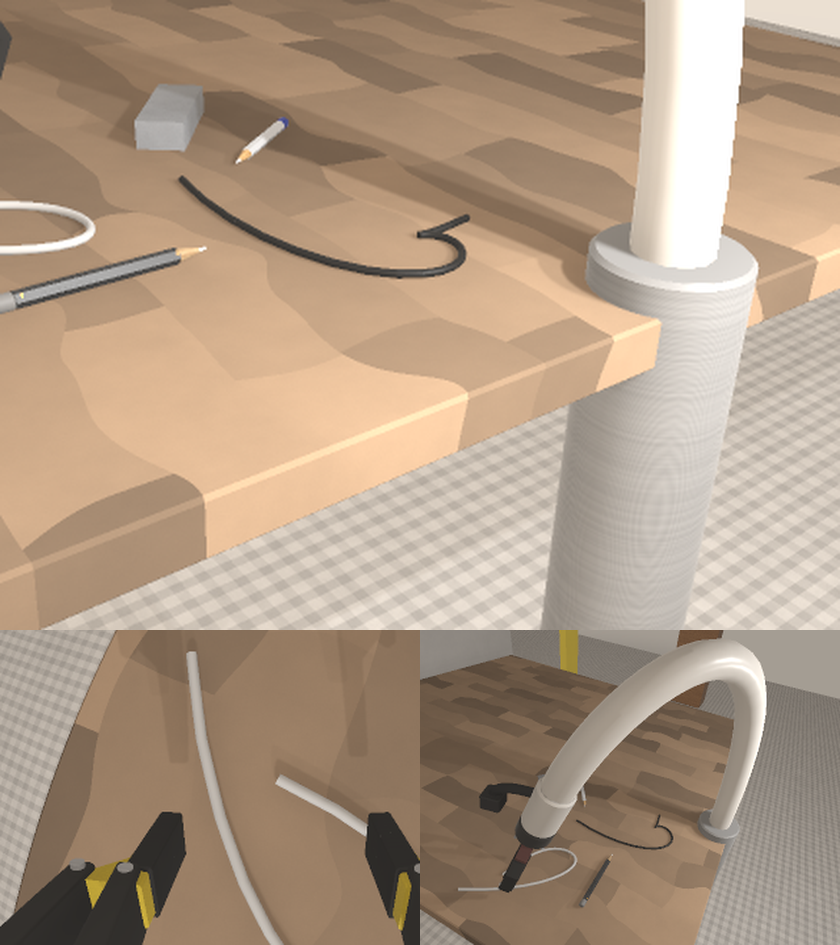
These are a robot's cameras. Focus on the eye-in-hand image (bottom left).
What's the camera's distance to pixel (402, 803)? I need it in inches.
6.3
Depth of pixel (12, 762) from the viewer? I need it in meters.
1.094
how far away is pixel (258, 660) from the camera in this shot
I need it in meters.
0.172
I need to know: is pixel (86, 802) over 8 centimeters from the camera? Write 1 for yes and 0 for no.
1
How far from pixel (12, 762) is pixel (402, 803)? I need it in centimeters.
115.6
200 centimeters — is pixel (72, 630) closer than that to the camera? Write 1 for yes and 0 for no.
1
